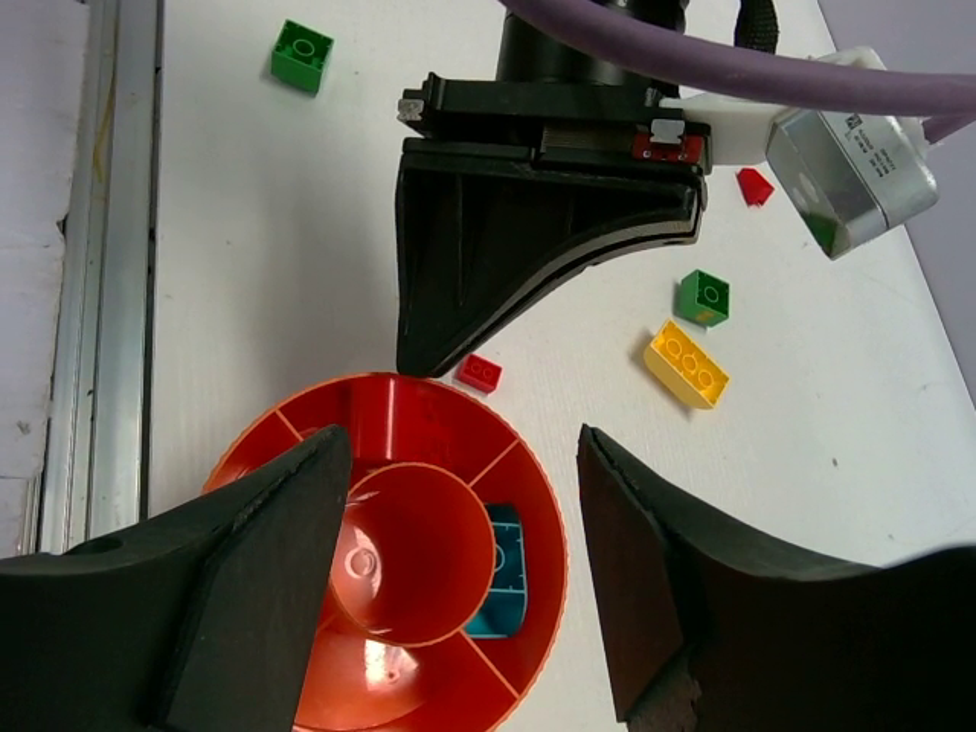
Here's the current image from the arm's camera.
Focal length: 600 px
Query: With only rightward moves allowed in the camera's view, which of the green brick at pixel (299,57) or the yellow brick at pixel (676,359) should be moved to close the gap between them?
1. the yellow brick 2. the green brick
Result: 2. the green brick
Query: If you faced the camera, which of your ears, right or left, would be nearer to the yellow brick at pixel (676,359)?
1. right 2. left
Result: 2. left
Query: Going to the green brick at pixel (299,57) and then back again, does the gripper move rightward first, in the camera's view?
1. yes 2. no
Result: 2. no
